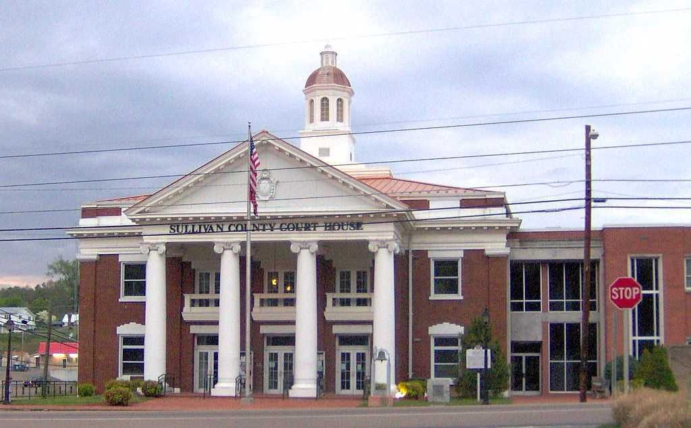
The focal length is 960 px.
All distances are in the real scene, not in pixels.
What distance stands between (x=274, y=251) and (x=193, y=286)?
4.54 m

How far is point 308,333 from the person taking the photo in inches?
1630

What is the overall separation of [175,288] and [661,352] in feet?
75.4

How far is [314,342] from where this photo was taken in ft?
136

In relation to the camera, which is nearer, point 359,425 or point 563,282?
point 359,425

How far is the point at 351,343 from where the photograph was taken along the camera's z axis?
1794 inches

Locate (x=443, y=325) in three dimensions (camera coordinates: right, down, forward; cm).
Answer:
(468, 535, 4600)

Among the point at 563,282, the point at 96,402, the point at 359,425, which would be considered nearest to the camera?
the point at 359,425

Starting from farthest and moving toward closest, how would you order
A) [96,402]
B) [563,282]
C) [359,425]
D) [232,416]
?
[563,282] > [96,402] > [232,416] > [359,425]

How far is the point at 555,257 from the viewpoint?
47.2 meters

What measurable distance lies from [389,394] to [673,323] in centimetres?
1488

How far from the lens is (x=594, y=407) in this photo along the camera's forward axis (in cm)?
3262

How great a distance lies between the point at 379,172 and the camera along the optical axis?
5169 centimetres

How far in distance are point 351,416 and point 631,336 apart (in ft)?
68.0

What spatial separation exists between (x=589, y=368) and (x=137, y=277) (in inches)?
899

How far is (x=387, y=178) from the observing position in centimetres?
5050

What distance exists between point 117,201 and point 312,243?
12278 mm

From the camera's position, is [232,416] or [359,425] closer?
[359,425]

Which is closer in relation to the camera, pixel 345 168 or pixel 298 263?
pixel 298 263

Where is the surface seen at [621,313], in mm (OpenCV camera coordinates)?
(13096, 4733, 45688)

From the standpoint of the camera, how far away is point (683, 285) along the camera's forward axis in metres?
45.1

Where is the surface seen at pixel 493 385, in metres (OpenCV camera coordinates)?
(6.55, 7.58, 42.62)

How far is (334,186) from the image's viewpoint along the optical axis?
42.1 meters
